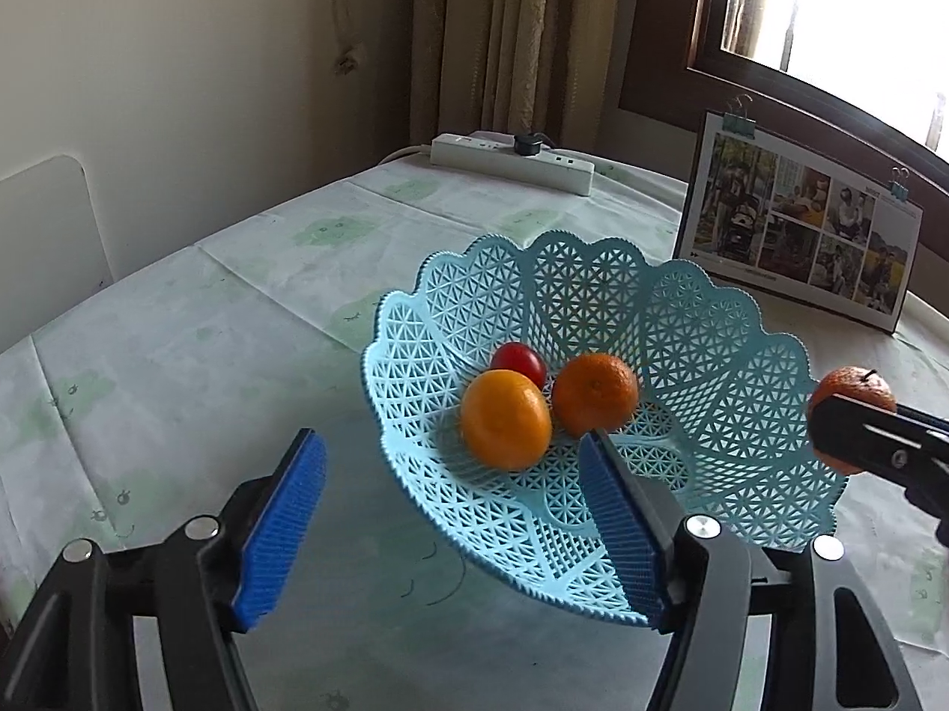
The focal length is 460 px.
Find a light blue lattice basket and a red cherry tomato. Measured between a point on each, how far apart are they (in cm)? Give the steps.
Light blue lattice basket: pixel (717, 425), depth ≈ 20.7 cm
Red cherry tomato: pixel (517, 358), depth ≈ 21.6 cm
Difference in the image plane ≈ 11.4 cm
Depth difference = 21.6 - 20.7 = 0.9 cm
Straight-line distance = √(difference in the image plane² + depth difference²) = √(11.4² + 0.9²) = 11.4 cm
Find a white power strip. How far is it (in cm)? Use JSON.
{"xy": [550, 168], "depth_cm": 47.6}
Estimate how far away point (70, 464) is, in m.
0.16
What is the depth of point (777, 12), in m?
0.65
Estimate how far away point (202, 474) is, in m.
0.17
